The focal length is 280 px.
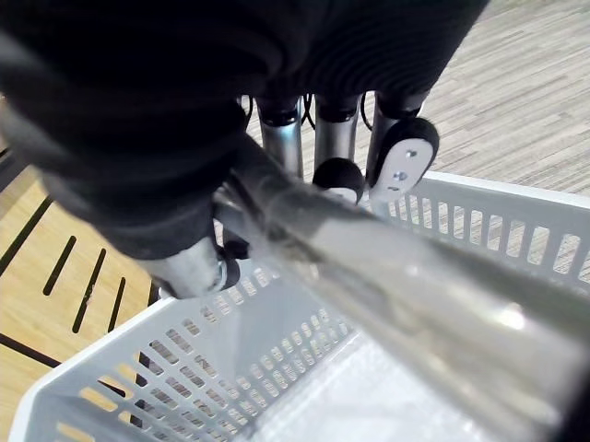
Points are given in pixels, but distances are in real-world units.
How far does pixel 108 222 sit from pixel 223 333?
0.189 meters

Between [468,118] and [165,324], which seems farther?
[468,118]

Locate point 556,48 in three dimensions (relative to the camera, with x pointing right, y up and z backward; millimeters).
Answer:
(1056, 722, -1059)

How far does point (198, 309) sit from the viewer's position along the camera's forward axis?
21.5 centimetres

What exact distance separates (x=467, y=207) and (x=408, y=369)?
0.174 metres

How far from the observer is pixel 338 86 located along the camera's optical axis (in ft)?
0.235

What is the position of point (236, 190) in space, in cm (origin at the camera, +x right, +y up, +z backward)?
(-1.6, 1.3, -8.8)

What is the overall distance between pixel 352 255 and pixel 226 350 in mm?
208

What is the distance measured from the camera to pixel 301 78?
2.69 inches

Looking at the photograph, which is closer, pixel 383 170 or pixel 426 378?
pixel 426 378

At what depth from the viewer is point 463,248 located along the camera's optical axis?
227mm

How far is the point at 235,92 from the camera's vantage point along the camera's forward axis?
0.055 metres

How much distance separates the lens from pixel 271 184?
83mm

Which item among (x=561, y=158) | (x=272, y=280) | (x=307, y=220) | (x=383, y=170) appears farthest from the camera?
(x=561, y=158)

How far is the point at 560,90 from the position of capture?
3.055ft

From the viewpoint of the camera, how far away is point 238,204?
0.294 feet

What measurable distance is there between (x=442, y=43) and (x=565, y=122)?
3.887ft

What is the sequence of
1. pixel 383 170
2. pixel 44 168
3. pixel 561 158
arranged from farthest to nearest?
1. pixel 561 158
2. pixel 383 170
3. pixel 44 168

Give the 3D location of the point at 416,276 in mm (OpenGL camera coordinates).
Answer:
(29, -10, -63)

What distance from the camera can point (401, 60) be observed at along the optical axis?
6.5 cm

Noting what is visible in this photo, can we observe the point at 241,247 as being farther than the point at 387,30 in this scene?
Yes

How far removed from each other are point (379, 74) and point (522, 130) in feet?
3.659

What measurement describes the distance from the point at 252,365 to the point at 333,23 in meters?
0.267
